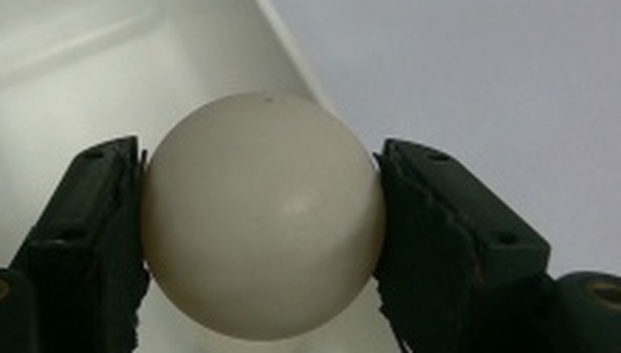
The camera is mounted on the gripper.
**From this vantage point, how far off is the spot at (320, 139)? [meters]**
I'd say 0.096 meters.

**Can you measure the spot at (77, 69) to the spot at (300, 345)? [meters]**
About 0.145 meters.

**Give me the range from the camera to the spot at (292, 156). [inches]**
3.6 inches or so.

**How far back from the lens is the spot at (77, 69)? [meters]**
Estimated at 0.249 meters.

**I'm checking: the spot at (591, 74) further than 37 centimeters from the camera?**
No.

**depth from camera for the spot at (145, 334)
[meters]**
Somewhere near 0.214 meters.

